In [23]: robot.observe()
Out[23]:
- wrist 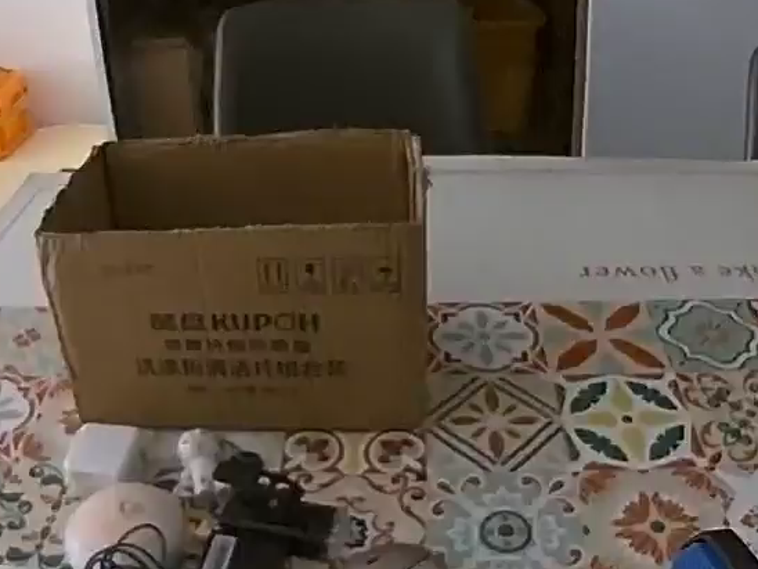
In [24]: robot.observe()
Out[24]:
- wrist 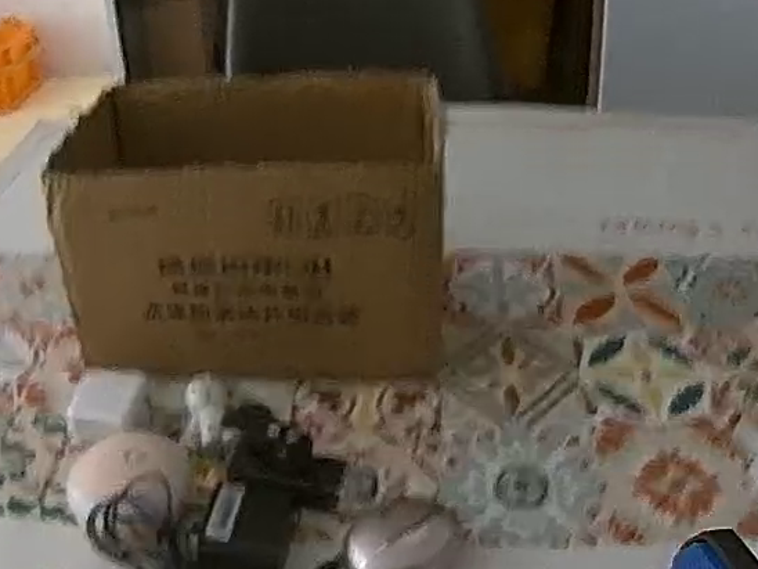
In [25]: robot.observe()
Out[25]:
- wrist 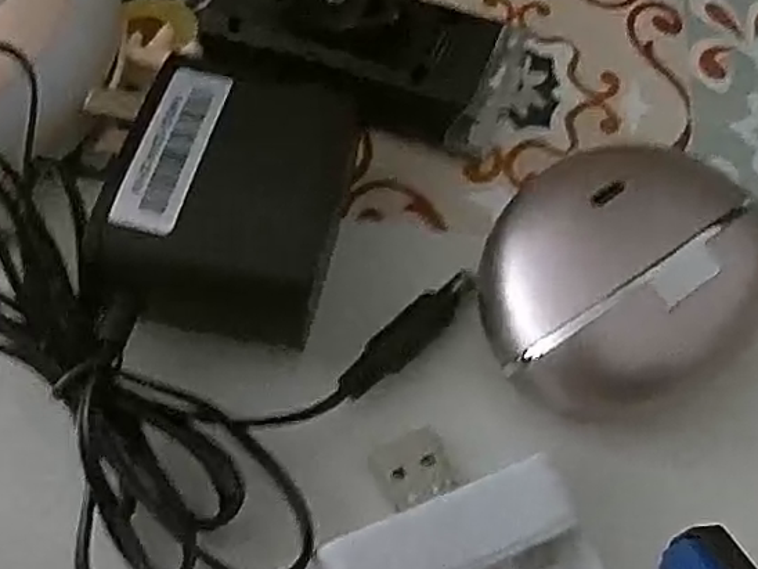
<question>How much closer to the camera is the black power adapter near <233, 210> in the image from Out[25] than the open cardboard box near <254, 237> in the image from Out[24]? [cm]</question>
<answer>32.9 cm</answer>
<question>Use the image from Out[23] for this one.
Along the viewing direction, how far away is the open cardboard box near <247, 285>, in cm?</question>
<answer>49.1 cm</answer>
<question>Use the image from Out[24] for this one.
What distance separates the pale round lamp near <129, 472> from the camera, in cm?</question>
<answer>43.7 cm</answer>
